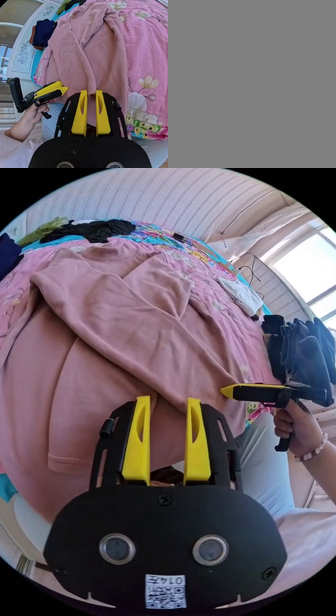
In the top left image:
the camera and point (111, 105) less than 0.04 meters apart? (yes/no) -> No.
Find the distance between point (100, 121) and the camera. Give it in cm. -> 6.2 centimeters.
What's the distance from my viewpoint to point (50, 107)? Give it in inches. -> 15.0 inches.
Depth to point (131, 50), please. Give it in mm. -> 115 millimeters.
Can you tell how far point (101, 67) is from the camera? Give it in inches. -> 6.0 inches.
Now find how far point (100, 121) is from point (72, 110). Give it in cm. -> 3.7 centimeters.
